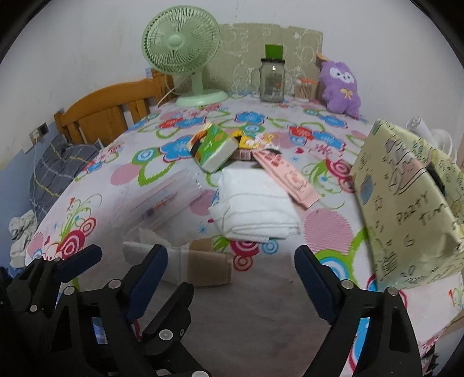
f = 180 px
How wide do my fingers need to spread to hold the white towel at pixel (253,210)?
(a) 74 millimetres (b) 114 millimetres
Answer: a
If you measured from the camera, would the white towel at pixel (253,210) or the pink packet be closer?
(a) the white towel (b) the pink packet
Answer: a
